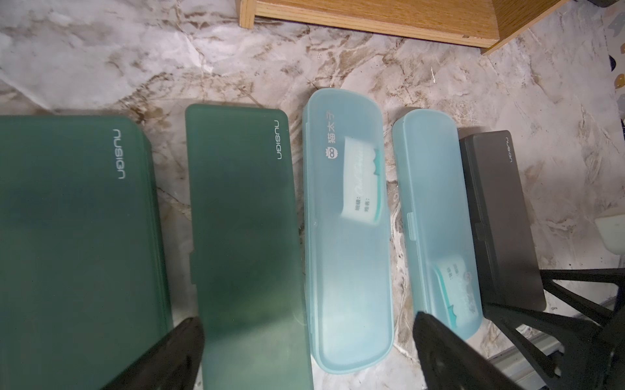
How far is it from pixel (x=276, y=30) over to pixel (x=155, y=356)?
A. 0.087 m B. 0.054 m C. 0.224 m D. 0.140 m
C.
Work out how far pixel (x=283, y=216) is from the camera's viewpoint.
A. 0.284 m B. 0.153 m
B.
Need depth of pixel (x=223, y=231) from the camera.
A. 0.138 m B. 0.076 m
A.
Which is the more distant of pixel (x=261, y=86) and pixel (x=155, y=356)?
A. pixel (x=261, y=86) B. pixel (x=155, y=356)
A.
Tell me how far into the scene pixel (x=422, y=357) sits, measured from the camera.
A. 0.030 m B. 0.051 m C. 0.088 m
C.
What depth would a depth sensor at the camera report for pixel (x=77, y=38)?
A. 0.143 m B. 0.069 m
A.
